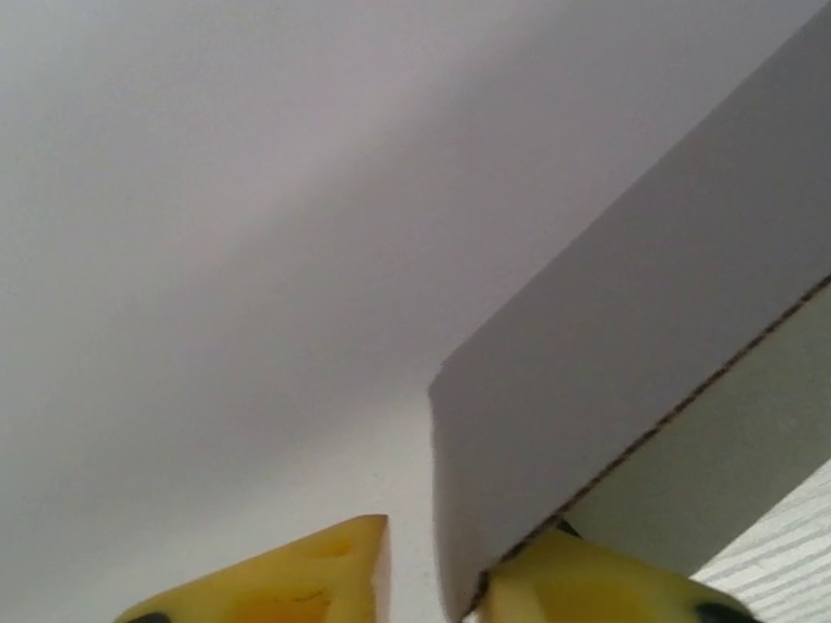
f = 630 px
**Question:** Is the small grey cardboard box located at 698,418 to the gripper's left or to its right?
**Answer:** Right

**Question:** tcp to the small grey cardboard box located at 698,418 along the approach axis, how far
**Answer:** 8.5 centimeters

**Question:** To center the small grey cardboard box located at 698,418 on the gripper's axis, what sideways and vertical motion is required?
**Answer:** Right 8.2 centimeters and down 3.7 centimeters

